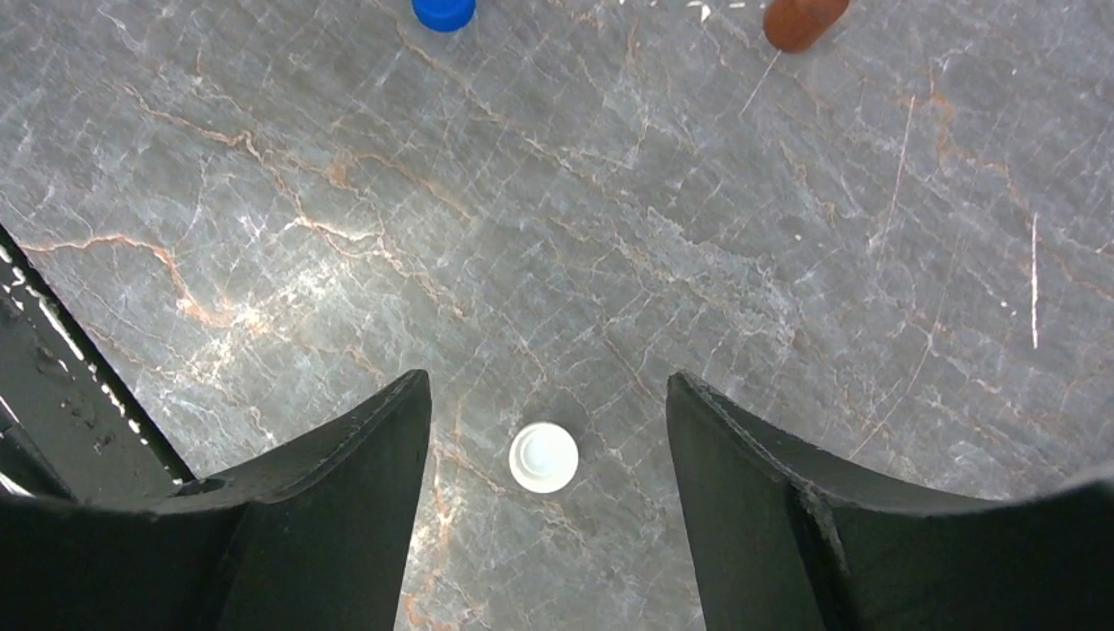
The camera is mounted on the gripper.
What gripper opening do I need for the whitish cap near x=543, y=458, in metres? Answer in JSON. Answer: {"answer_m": 0.033}
